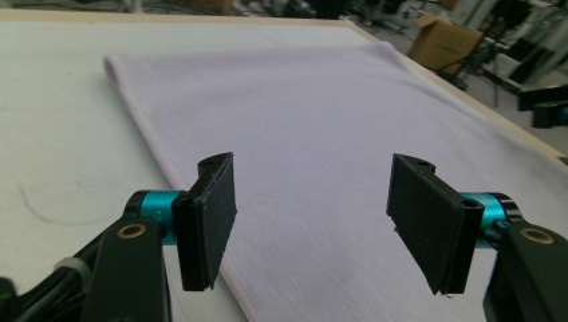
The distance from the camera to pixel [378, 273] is 17cm.
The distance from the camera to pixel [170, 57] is 28cm.
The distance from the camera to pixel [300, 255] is 16cm.
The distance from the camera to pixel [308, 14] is 218cm.
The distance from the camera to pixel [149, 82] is 24cm.
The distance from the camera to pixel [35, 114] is 18cm.
